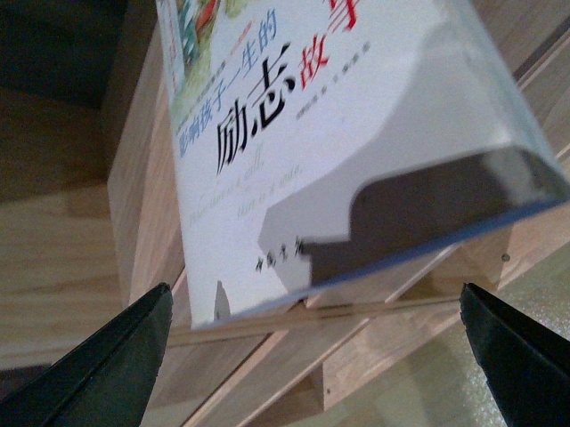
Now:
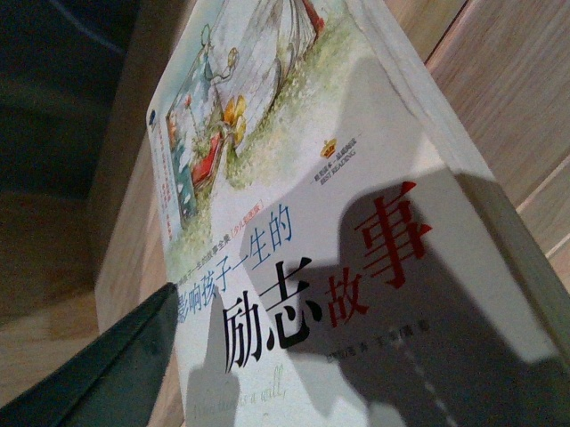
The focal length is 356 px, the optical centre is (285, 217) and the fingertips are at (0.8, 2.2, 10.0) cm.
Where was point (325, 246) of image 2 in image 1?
[301, 26]
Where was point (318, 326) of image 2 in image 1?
[291, 94]
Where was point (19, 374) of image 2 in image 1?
[42, 236]
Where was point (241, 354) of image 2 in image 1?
[230, 153]
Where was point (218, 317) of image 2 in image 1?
[213, 134]
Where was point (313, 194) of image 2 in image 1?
out of view
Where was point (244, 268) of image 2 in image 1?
[237, 81]
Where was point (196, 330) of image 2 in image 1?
[194, 155]
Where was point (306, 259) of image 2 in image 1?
[286, 45]
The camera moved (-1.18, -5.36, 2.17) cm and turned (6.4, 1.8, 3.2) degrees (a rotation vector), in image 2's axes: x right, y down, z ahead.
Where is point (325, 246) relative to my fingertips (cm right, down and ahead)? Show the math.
In image 1: (301, 26)
Lens distortion: small
Without the rotation = (301, 26) rotated by (-6.4, -1.8, -3.2) degrees = (280, 74)
Parallax in y = 74 - 246 = -172 px
Pixels from centre = 74 - 217 = -143 px
Depth = (focal length * move down - pixels from centre * move ahead) / parallax = (356 * (-5.36) - (-143) * 2.17) / (-172) = (-1908.16 - (-310.31)) / (-172) = -1597.85 / (-172) = 9.3 cm
Right of the camera = (x - centre x) * depth / focal length = (325 - 285) * 9.3 / 356 = 1.0 cm
Down from the camera = (y - centre y) * depth / focal length = (246 - 217) * 9.3 / 356 = 0.8 cm
From the fingertips = (right, down, depth) - fingertips = (1.0, 0.8, 9.3) - (0.8, 2.2, 10.0) = (0.2, -1.4, -0.7) cm
Between the fingers? maybe
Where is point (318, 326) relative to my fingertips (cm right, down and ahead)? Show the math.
In image 1: (291, 94)
Lens distortion: small
Without the rotation = (291, 94) rotated by (-6.4, -1.8, -3.2) degrees = (274, 137)
Parallax in y = 137 - 326 = -189 px
Pixels from centre = 137 - 217 = -80 px
Depth = (focal length * move down - pixels from centre * move ahead) / parallax = (356 * (-5.36) - (-80) * 2.17) / (-189) = (-1908.16 - (-173.6)) / (-189) = -1734.56 / (-189) = 9.2 cm
Right of the camera = (x - centre x) * depth / focal length = (318 - 285) * 9.2 / 356 = 0.9 cm
Down from the camera = (y - centre y) * depth / focal length = (326 - 217) * 9.2 / 356 = 2.8 cm
From the fingertips = (right, down, depth) - fingertips = (0.9, 2.8, 9.2) - (0.8, 2.2, 10.0) = (0.1, 0.6, -0.8) cm
Between the fingers? yes
